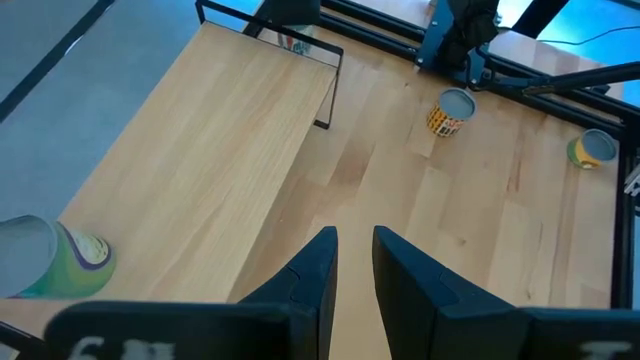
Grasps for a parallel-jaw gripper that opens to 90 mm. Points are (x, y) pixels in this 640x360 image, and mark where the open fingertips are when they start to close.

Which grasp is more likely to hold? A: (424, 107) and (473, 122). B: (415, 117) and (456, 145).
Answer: A

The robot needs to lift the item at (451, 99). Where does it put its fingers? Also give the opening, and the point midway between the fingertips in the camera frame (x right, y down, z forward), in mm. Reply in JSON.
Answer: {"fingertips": [[429, 100], [469, 128]], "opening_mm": 84, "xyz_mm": [221, -120, 564]}

